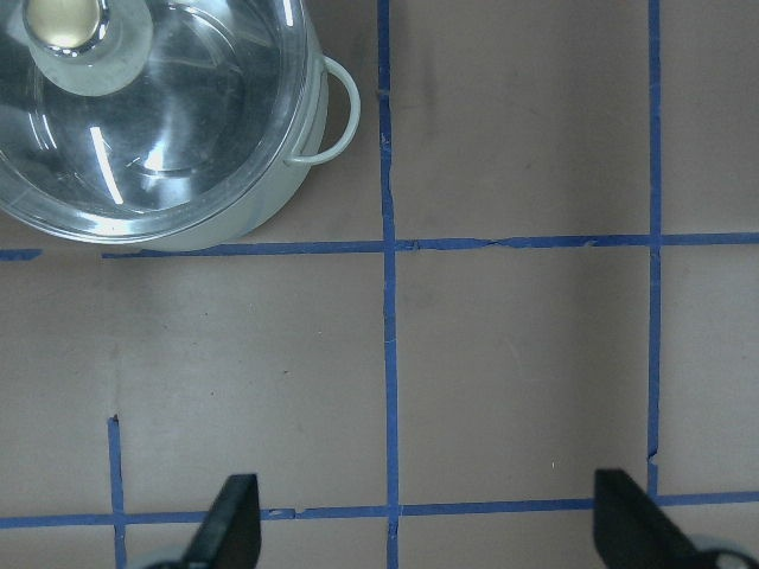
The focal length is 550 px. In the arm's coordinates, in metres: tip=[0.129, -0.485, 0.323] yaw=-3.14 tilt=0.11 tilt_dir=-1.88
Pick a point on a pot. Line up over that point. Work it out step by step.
Pot: at (272, 196)
Where the gripper would land: (386, 352)
Gap right in the picture ≈ -0.082 m
Gap up in the picture ≈ 0.124 m
Picture right, in the arm's axes = (cos(yaw), sin(yaw)) = (cos(-3.14), sin(-3.14)) = (-1.000, -0.002)
Picture up, in the arm's axes = (-sin(yaw), cos(yaw)) = (0.002, -1.000)
Move = gap right × picture right + gap up × picture up = -0.082 × (-1.000, -0.002) + 0.124 × (0.002, -1.000) = (0.082, -0.124) m
Target = tip + move = (0.129, -0.485) + (0.082, -0.124) = (0.211, -0.609) m
Distance to move = √(0.082² + (-0.124)²) = 0.149 m
Lined up before the move (within 0.02 m)? 0.149 ≥ 0.02, so no
